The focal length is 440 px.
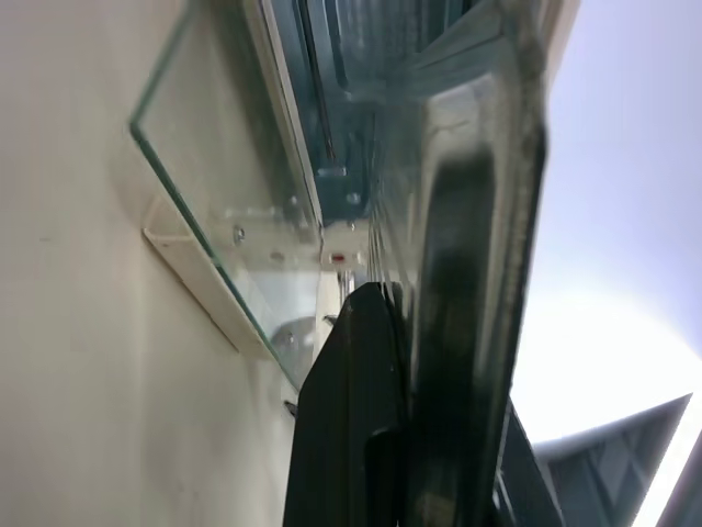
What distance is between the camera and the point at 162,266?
0.554 ft

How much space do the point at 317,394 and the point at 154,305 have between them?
0.12 meters

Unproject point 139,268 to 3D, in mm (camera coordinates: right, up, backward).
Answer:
(-76, -1, -154)

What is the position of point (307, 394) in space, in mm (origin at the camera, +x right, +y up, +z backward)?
(-7, -20, -67)

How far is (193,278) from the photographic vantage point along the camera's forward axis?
183 mm

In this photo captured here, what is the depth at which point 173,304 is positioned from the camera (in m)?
0.18

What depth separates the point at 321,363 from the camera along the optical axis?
0.07 metres

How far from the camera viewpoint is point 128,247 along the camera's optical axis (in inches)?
5.82

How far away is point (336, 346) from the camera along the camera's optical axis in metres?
0.07

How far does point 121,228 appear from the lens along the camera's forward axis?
0.14 metres

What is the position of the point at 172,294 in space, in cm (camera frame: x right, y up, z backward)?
(-7.3, -1.2, -17.7)

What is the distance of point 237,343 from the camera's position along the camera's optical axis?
0.23 metres

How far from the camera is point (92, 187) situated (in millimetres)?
129
